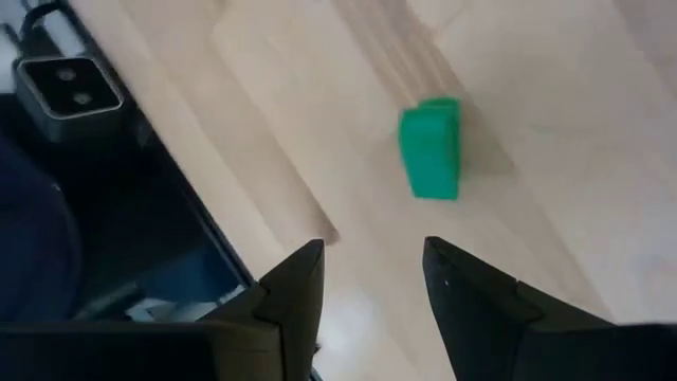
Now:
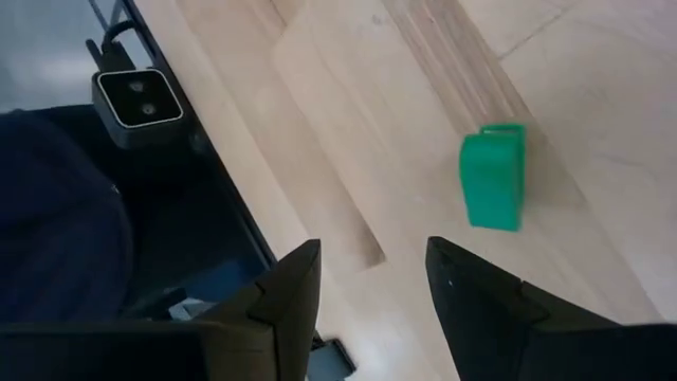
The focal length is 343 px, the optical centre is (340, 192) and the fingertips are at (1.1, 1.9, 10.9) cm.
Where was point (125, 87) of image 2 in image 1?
[53, 75]
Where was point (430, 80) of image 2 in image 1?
[368, 57]
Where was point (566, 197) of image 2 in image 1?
[499, 166]
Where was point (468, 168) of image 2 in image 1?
[408, 142]
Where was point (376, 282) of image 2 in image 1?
[333, 260]
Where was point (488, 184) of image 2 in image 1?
[427, 157]
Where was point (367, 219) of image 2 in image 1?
[319, 199]
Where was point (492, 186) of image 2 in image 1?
[431, 158]
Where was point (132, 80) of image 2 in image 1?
[61, 68]
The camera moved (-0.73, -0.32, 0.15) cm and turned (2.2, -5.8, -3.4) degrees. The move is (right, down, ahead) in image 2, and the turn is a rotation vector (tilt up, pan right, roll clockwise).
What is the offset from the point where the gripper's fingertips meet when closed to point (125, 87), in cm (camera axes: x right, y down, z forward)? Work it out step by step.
In image 1: (53, 75)
Lens distortion: small
Without the rotation = (53, 75) rotated by (-2.2, 5.8, 3.4) degrees = (117, 83)
Parallax in x = 117 − 125 = -8 px, too small to triangulate
Depth ≈ 22.9 cm
Right of the camera ≈ -14.5 cm
Down from the camera ≈ -7.1 cm
From the fingertips = (right, down, depth) − fingertips = (-14.5, -7.1, 22.9) − (1.1, 1.9, 10.9) = (-15.6, -9.0, 12.0) cm
Would the fingertips close on that exact spot? no
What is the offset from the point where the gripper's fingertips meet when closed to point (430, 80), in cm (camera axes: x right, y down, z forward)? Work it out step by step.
In image 1: (368, 57)
Lens distortion: small
Without the rotation = (368, 57) rotated by (-2.2, 5.8, 3.4) degrees = (410, 73)
Parallax in x = 410 − 430 = -20 px
Pixels from centre = 410 − 340 = 70 px
Depth = (focal length × move right − pixels from centre × move ahead) / parallax = (343 × (-0.73) − 70 × 0.15) / (-20) = (-250.39 − 10.5) / (-20) = -260.89 / (-20) = 13.0 cm
Right of the camera = (x − centre x) × depth / focal length = (430 − 340) × 13.0 / 343 = 3.4 cm
Down from the camera = (y − centre y) × depth / focal length = (80 − 192) × 13.0 / 343 = -4.2 cm
From the fingertips = (right, down, depth) − fingertips = (3.4, -4.2, 13.0) − (1.1, 1.9, 10.9) = (2.3, -6.1, 2.1) cm
Would the fingertips close on that exact spot? no
